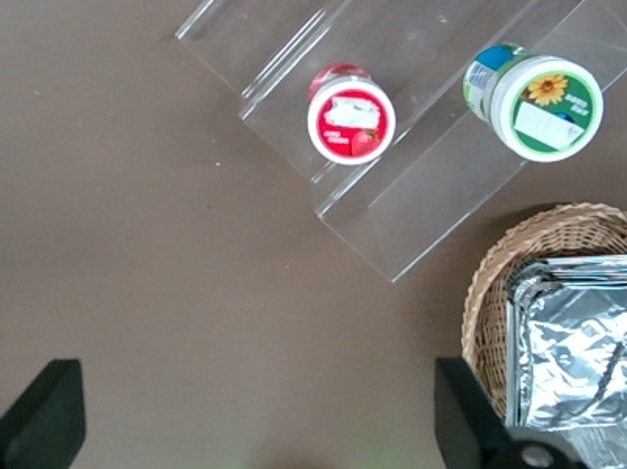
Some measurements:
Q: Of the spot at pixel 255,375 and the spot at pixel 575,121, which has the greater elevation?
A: the spot at pixel 575,121
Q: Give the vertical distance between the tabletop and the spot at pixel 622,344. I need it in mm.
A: 72 millimetres
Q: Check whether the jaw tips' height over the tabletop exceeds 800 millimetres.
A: no
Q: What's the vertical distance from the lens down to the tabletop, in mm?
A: 535 millimetres
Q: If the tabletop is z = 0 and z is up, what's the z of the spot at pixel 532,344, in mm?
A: 78 millimetres
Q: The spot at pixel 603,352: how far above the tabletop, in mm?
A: 72 millimetres
